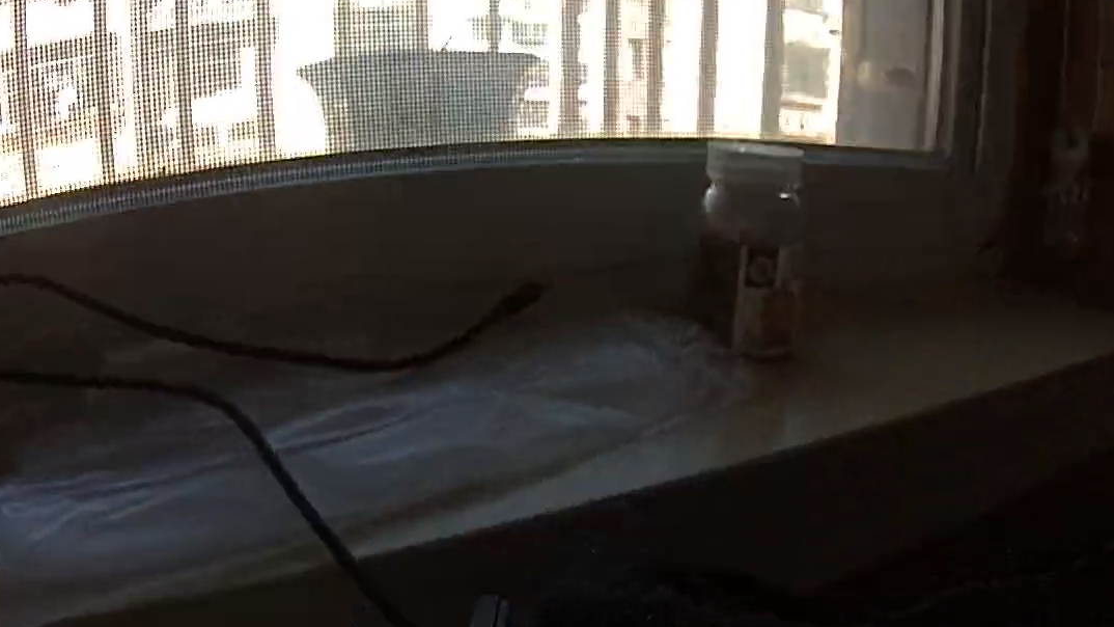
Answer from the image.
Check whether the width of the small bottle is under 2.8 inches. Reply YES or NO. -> YES
